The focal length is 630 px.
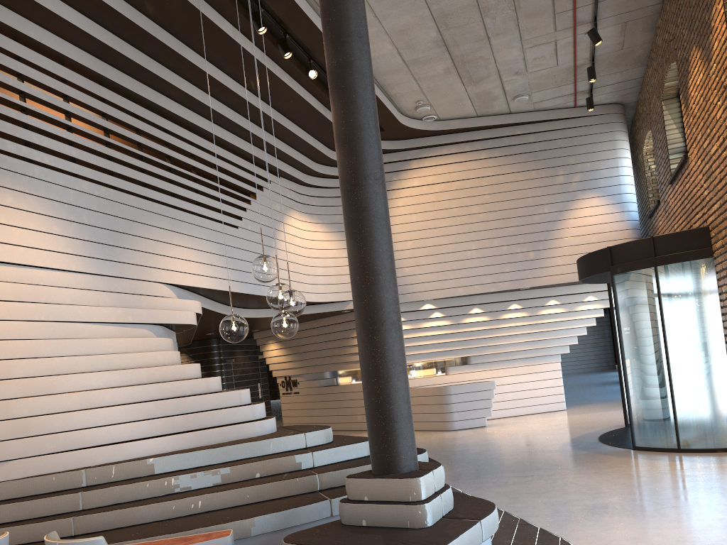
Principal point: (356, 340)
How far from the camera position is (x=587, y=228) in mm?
12431

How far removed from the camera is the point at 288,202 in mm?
11944

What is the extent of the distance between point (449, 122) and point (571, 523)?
904 cm

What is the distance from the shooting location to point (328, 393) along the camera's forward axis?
50.2ft

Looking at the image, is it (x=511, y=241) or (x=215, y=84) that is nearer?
(x=215, y=84)

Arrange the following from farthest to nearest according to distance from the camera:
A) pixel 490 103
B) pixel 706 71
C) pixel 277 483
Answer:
pixel 490 103 → pixel 706 71 → pixel 277 483

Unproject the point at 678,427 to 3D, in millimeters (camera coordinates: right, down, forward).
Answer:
(4083, 1108, 7934)

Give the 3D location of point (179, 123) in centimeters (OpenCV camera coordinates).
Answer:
(-249, -306, 882)

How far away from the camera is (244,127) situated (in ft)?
31.8

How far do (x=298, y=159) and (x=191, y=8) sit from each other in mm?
4557

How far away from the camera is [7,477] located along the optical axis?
219 inches

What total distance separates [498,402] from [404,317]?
2.97 meters

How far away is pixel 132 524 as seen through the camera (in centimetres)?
555

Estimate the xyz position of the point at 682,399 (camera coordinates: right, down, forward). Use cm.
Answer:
(411, 74, 789)

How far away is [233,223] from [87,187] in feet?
10.3

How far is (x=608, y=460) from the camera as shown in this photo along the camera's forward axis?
26.1 feet

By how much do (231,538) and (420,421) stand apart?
28.4ft

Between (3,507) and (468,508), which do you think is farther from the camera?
(3,507)

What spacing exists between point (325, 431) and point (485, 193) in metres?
7.60

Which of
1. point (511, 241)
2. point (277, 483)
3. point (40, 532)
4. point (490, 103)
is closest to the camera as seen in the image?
point (40, 532)

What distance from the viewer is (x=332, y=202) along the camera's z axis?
12932 millimetres

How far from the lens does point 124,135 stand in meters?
7.71

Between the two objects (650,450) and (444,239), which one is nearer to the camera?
(650,450)
